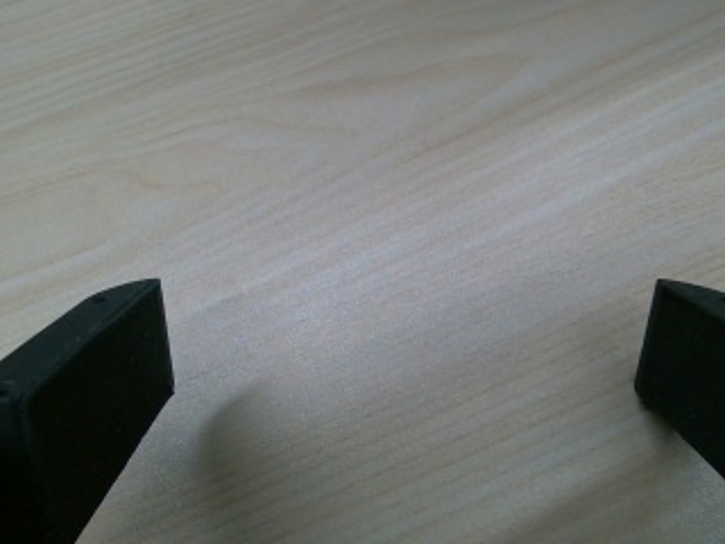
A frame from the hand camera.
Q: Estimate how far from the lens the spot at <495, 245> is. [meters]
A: 0.153 meters, roughly.
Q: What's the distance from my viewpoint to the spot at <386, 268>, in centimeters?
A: The spot at <386, 268> sits about 15.3 centimeters away.
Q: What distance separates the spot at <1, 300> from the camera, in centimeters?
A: It's about 15.9 centimeters away.
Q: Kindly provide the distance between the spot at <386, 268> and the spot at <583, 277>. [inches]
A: Estimated: 2.3 inches.
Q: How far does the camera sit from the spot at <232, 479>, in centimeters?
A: 13.1 centimeters, roughly.
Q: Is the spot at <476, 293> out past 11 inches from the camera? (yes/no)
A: No
